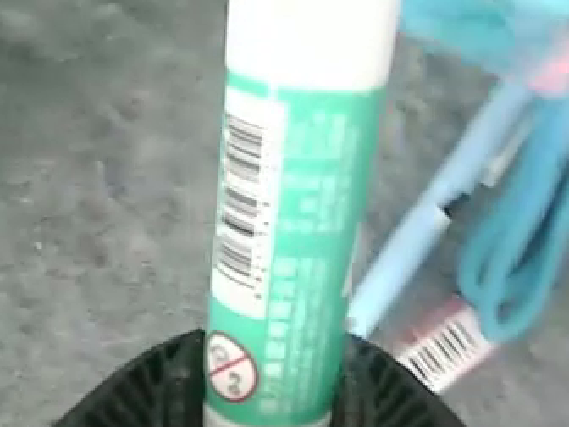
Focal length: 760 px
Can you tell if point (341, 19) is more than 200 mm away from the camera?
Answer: No
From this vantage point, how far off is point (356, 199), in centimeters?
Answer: 10.9 cm
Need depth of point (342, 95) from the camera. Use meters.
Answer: 0.100 m
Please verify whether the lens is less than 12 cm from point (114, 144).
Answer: No
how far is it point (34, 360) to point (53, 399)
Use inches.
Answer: 0.5 in
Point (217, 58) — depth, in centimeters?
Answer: 21.3 cm
